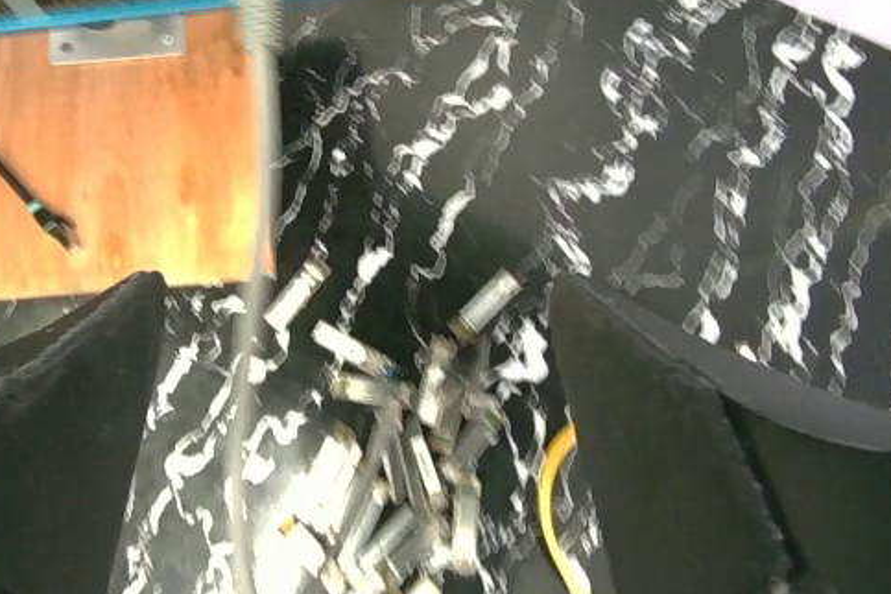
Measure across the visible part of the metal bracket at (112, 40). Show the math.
Actual span: about 10.3 cm
Edges: (48, 47), (186, 34)
Apparent span = sqrt((186 - 48)^2 + (47 - 34)^2) = 139 px
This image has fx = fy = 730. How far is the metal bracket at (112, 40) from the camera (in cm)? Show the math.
Distance = focal length * actual span / apparent span = 730 * 10.3 / 139 = 54.1 cm
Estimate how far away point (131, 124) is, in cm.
52.5
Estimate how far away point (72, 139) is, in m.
0.520
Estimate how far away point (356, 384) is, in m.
0.482
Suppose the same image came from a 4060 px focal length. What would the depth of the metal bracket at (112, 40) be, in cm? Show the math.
Distance = focal length * actual span / apparent span = 4060 * 10.3 / 139 = 300.8 cm
